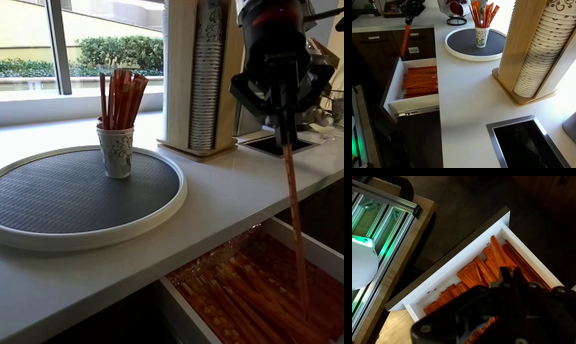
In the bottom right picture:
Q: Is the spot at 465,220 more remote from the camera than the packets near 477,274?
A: yes
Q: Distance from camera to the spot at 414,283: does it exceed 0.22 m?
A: yes
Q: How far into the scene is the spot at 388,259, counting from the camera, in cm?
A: 56 cm
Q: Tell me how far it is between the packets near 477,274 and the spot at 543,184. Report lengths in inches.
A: 34 in
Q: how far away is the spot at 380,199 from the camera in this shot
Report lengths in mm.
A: 604 mm
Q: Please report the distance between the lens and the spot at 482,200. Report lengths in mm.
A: 1399 mm
